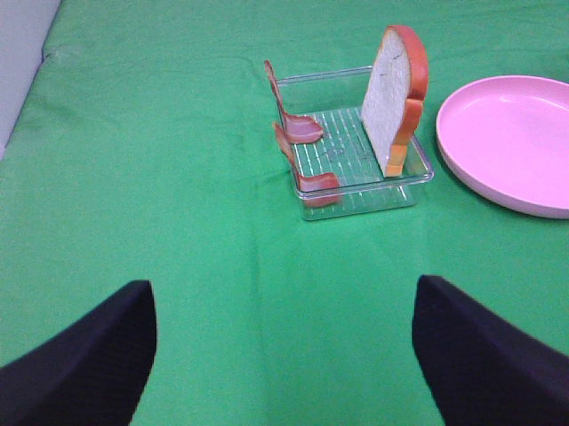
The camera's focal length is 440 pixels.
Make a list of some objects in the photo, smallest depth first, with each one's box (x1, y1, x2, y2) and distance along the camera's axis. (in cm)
1. pink plate: [437, 75, 569, 218]; 50.4 cm
2. wire dish rack: [277, 67, 434, 220]; 55.7 cm

